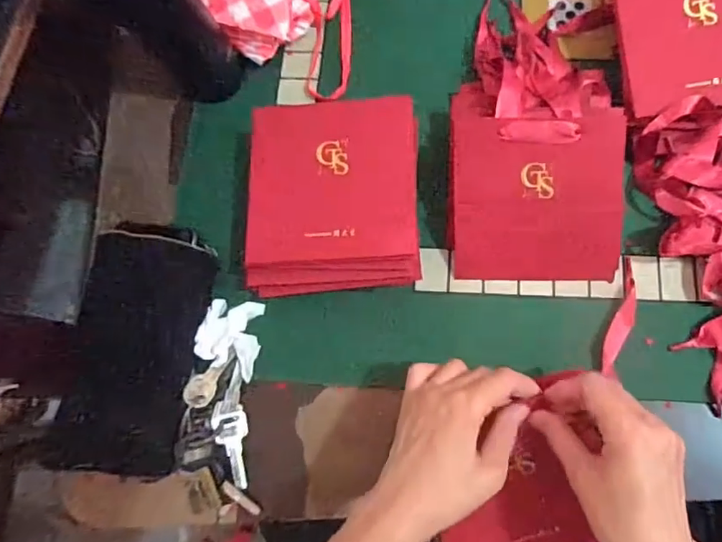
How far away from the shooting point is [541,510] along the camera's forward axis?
15.13 inches

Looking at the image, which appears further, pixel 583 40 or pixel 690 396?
pixel 583 40

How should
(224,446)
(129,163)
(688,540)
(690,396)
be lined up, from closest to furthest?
(688,540), (690,396), (224,446), (129,163)

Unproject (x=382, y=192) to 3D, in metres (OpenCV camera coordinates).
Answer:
(0.023, -0.068, 0.437)

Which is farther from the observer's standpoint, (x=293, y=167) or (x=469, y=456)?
(x=293, y=167)

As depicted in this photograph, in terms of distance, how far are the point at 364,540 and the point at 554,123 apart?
0.325 metres

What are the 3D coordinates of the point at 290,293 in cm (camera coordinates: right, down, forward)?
(-5.3, 1.8, 44.4)

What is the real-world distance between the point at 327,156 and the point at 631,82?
276 mm

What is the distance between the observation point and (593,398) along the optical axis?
0.311 m

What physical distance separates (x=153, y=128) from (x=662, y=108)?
1.556ft

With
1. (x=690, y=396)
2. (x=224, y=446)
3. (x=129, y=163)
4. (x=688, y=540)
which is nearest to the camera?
(x=688, y=540)

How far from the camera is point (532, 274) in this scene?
42.7cm

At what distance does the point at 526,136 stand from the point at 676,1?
0.637 ft

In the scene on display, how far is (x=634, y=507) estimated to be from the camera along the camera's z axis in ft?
0.910

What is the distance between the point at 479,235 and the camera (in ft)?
1.392

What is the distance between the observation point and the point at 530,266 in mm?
425

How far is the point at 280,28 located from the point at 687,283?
0.445 meters

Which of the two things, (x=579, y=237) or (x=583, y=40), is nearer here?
(x=579, y=237)

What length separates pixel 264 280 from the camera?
1.436 ft

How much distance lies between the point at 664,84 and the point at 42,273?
1.794 feet

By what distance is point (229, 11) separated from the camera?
50.4cm

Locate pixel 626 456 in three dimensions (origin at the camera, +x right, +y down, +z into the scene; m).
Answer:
(0.161, 0.112, 0.285)

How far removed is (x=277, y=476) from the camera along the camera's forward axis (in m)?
0.456
